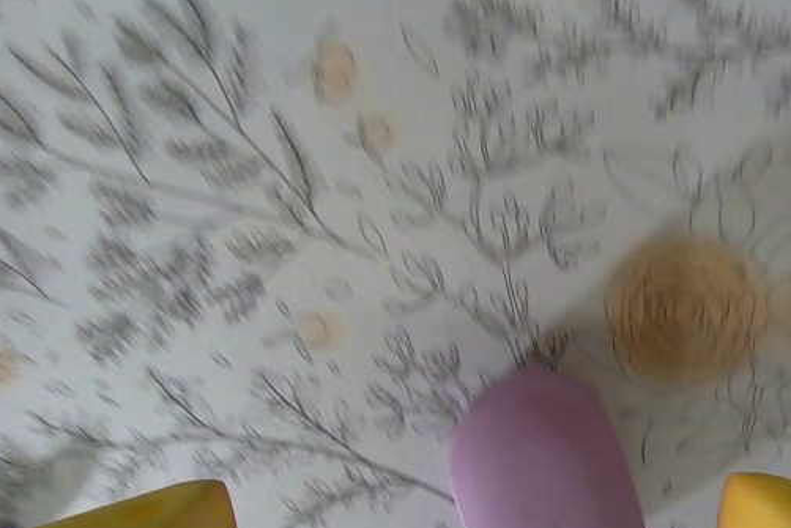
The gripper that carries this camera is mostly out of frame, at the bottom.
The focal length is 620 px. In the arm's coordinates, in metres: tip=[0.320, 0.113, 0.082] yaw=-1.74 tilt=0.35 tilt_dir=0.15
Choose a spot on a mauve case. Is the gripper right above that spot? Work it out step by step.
Mauve case: pixel (547, 494)
Going straight down, the gripper lands at: (497, 410)
Error right in the image ≈ 0.011 m
Error up in the image ≈ -0.018 m
Image right, in the arm's axes = (cos(yaw), sin(yaw)) = (cos(-1.74), sin(-1.74)) = (-0.168, -0.986)
Image up, in the arm's axes = (-sin(yaw), cos(yaw)) = (0.986, -0.168)
Move = error right · image right + error up · image up = 0.011 · (-0.168, -0.986) + (-0.018) · (0.986, -0.168) = (-0.020, -0.008) m
Target = tip + move = (0.320, 0.113) + (-0.020, -0.008) = (0.300, 0.105) m
Distance to move = √((-0.020)² + (-0.008)²) = 0.022 m
Lined up (within 0.02 m)? 0.022 ≥ 0.02, so no
